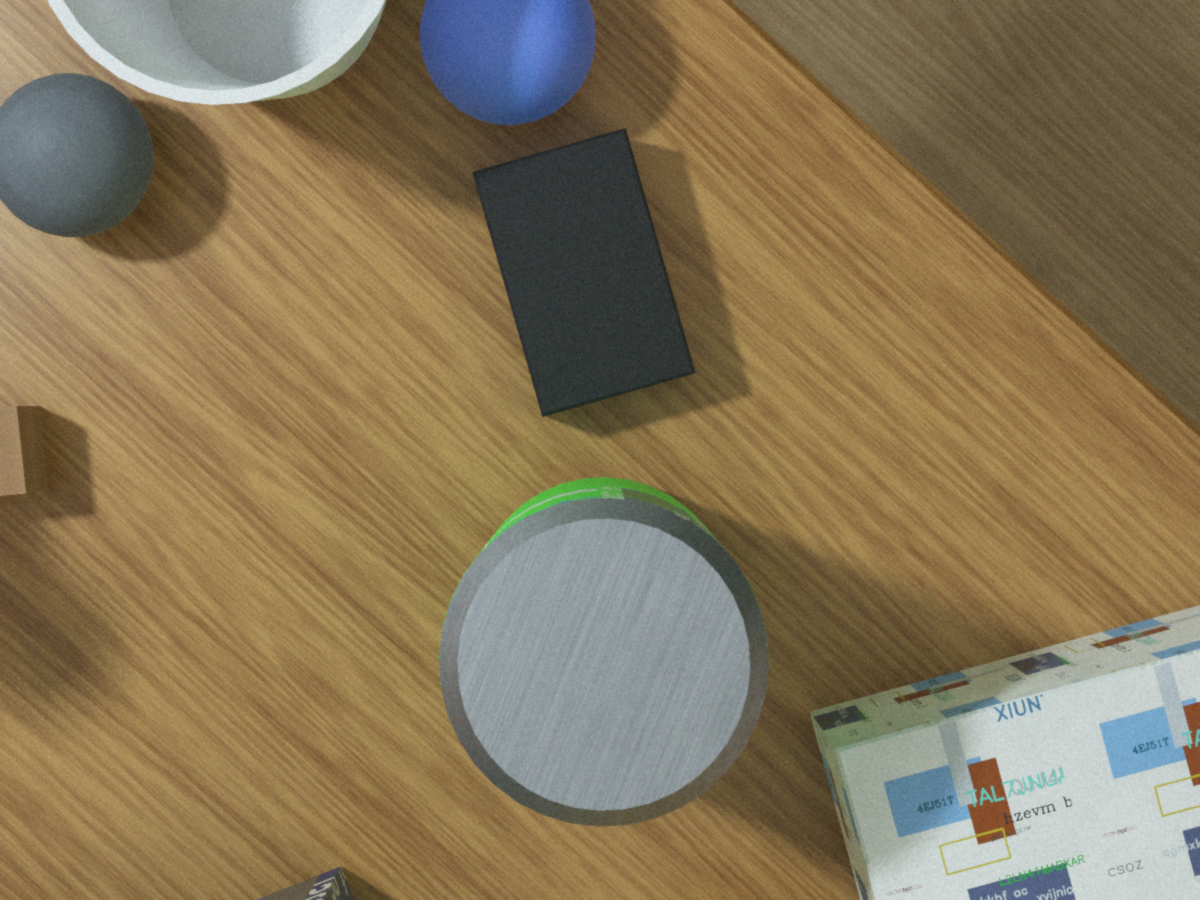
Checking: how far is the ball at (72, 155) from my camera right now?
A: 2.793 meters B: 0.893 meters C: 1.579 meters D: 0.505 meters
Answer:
D
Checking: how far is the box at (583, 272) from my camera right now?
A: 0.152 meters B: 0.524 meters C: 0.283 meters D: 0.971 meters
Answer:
B
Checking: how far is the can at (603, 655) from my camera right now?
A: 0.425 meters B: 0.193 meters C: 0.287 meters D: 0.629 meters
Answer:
A
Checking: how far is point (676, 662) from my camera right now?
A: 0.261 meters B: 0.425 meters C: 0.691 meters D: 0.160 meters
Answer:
B
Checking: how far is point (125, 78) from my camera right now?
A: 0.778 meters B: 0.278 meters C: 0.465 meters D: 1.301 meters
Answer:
C
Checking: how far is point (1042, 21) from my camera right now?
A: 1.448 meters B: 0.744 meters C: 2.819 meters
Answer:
A
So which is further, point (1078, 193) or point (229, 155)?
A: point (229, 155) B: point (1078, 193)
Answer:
B
